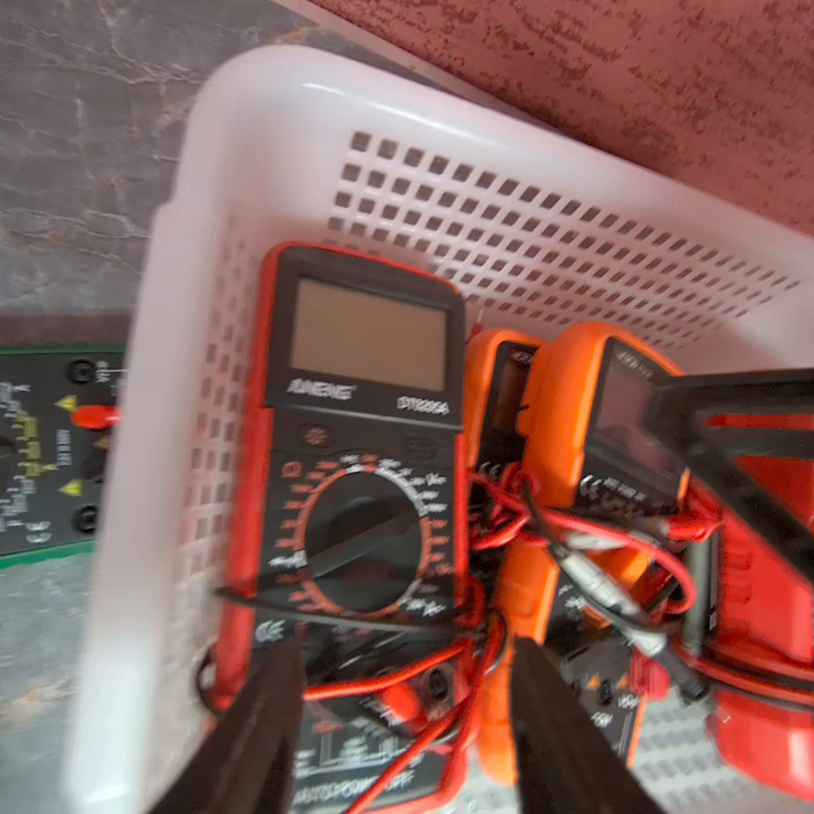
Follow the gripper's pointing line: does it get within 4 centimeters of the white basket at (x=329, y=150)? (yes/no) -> no
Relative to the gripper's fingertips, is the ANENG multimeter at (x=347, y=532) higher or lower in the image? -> higher
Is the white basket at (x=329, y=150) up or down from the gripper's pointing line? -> up
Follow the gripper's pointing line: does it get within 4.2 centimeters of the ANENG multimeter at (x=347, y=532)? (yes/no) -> yes
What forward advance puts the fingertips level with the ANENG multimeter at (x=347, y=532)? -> 59 millimeters
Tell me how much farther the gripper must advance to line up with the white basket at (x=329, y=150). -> 127 millimeters
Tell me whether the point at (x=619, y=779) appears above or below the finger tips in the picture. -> below
